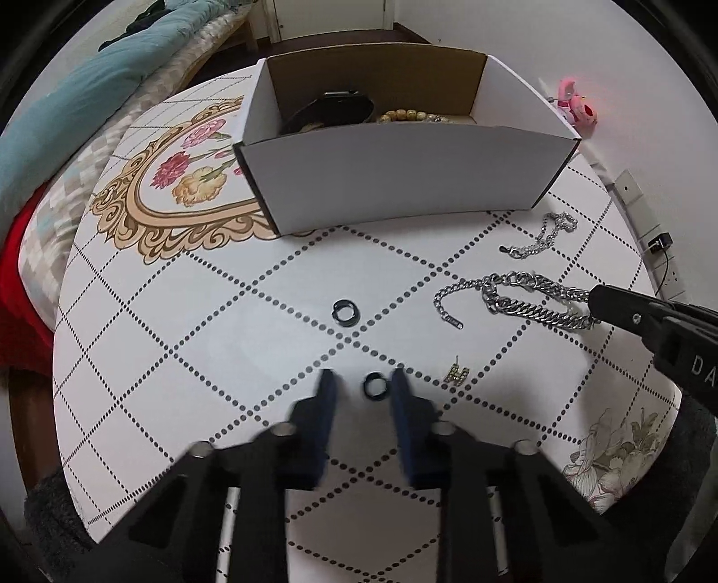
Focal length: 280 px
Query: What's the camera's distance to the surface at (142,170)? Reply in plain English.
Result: Looks like 193 millimetres.
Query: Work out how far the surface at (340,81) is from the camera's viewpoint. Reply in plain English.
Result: Maybe 159 millimetres.
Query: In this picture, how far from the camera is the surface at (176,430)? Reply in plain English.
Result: Approximately 120 millimetres.
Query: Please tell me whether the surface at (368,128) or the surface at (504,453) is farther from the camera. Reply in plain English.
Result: I think the surface at (368,128).
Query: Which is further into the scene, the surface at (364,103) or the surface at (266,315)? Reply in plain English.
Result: It's the surface at (364,103).
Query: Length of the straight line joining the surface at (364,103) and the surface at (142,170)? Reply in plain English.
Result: It comes to 231 millimetres.
